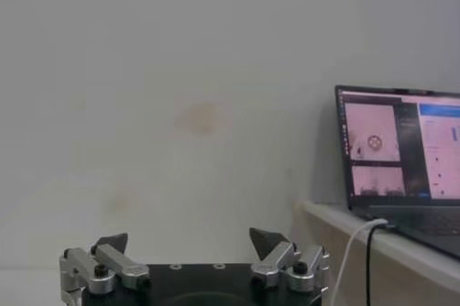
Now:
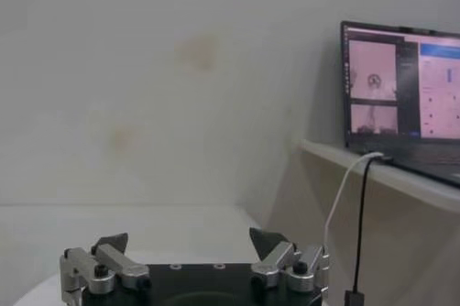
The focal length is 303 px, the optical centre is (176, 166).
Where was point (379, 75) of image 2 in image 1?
[379, 136]
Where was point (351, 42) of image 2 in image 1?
[347, 105]
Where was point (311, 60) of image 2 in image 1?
[309, 122]
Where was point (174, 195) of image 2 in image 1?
[175, 259]
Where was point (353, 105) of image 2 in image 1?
[354, 167]
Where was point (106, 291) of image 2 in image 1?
on the gripper
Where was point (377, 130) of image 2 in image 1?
[382, 192]
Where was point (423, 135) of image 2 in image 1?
[434, 196]
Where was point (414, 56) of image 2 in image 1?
[414, 116]
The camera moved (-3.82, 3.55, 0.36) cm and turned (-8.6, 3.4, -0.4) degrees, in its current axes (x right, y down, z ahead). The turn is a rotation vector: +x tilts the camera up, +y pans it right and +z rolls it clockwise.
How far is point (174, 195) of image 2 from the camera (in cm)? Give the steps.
Same point in image 1: (175, 259)
Lens distortion: small
With the camera's turn undone = (175, 259) rotated by (8.6, -3.4, 0.4) degrees = (157, 211)
Shift in x = 157 - 174 = -17 px
Pixels from centre = 157 - 176 = -19 px
Depth = (focal length × move right - pixels from centre × move ahead) / shift = (303 × (-3.82) - (-19) × 0.36) / (-17) = (-1157.46 - (-6.84)) / (-17) = -1150.62 / (-17) = 67.7 cm
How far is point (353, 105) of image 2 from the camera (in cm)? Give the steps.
Same point in image 1: (354, 167)
Lens distortion: small
With the camera's turn undone = (354, 167) rotated by (8.6, -3.4, 0.4) degrees = (332, 123)
Shift in x = 332 - 353 = -21 px
Pixels from centre = 332 - 176 = 156 px
Depth = (focal length × move right - pixels from centre × move ahead) / shift = (303 × (-3.82) - 156 × 0.36) / (-21) = (-1157.46 - 56.16) / (-21) = -1213.62 / (-21) = 57.8 cm
